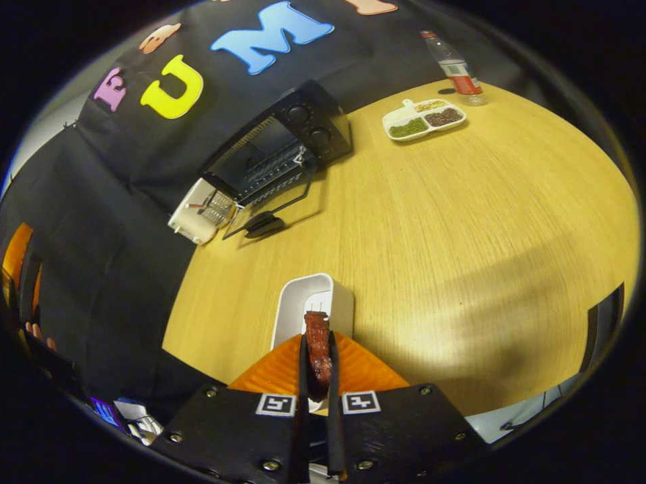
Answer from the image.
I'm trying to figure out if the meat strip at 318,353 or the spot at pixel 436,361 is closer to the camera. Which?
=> the meat strip at 318,353
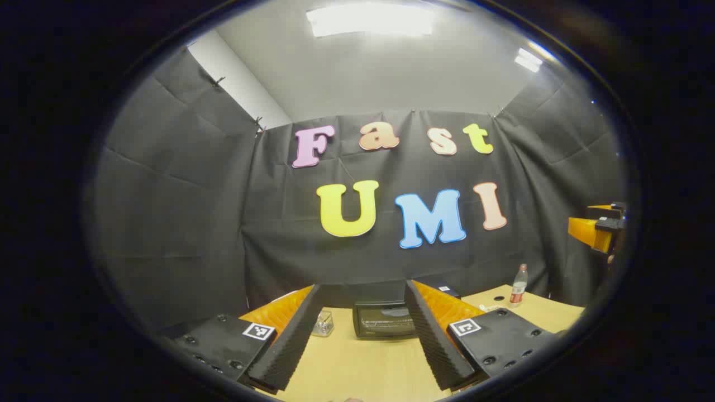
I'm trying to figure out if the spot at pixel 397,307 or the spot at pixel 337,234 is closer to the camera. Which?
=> the spot at pixel 397,307
